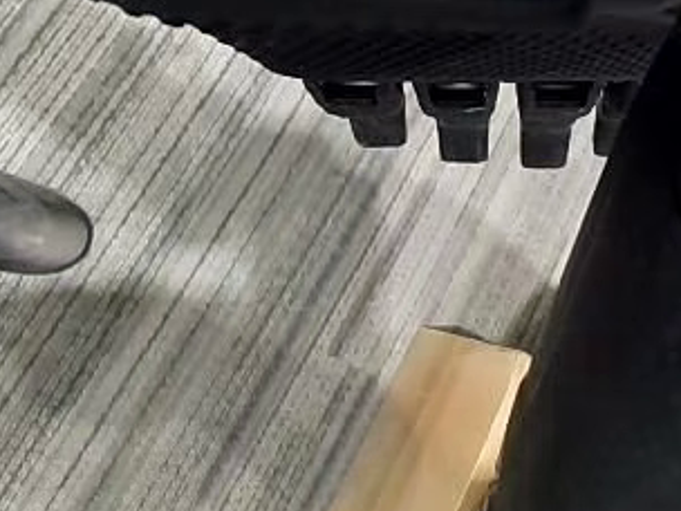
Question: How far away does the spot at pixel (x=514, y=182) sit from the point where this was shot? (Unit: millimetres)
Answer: The depth is 634 mm.

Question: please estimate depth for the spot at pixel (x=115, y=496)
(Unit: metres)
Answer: 0.572 m or so.

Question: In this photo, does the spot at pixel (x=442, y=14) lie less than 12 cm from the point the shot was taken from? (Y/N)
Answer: Y

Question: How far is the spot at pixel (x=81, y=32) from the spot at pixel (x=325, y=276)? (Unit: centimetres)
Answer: Roughly 25.7 cm.

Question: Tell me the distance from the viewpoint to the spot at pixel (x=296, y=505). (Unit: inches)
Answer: Around 23.5 in.

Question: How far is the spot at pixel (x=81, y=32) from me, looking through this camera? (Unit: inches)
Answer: Estimated at 21.8 in.

